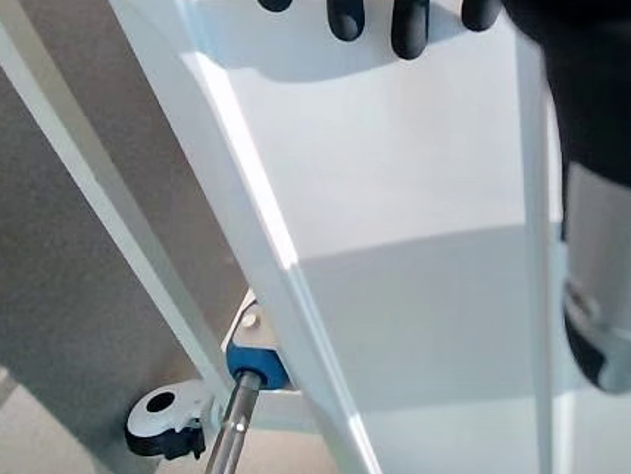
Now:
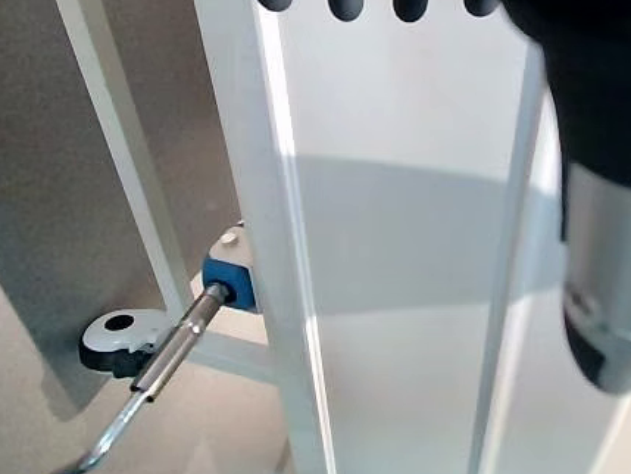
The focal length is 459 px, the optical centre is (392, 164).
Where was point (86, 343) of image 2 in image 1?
[131, 431]
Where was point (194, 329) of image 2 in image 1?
[238, 427]
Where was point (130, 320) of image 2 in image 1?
[170, 397]
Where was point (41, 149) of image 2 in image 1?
[46, 249]
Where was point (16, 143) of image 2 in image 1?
[20, 250]
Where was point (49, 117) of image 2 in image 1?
[47, 215]
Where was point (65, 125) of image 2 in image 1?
[65, 219]
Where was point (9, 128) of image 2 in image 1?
[9, 237]
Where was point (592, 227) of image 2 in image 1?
on the gripper
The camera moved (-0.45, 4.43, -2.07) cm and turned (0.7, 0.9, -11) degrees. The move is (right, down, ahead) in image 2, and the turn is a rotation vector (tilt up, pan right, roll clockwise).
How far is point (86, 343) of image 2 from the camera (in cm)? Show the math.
In image 1: (131, 431)
Lens distortion: small
Corrected for the turn = (131, 431) rotated by (-0.7, -0.9, 11) degrees = (72, 385)
Shift in y = 385 − 343 = 42 px
Pixels from centre = 385 − 164 = 221 px
Depth = (focal length × move down − pixels from centre × move ahead) ÷ shift = (459 × 4.43 − 221 × (-2.07)) ÷ 42 = (2033.37 − (-457.47)) ÷ 42 = 2490.84 ÷ 42 = 59.3 cm
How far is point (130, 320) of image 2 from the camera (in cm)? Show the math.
In image 1: (170, 397)
Lens distortion: small
Corrected for the turn = (170, 397) rotated by (-0.7, -0.9, 11) degrees = (118, 358)
Shift in y = 358 − 320 = 38 px
Pixels from centre = 358 − 164 = 194 px
Depth = (focal length × move down − pixels from centre × move ahead) ÷ shift = (459 × 4.43 − 194 × (-2.07)) ÷ 38 = (2033.37 − (-401.58)) ÷ 38 = 2434.95 ÷ 38 = 64.1 cm
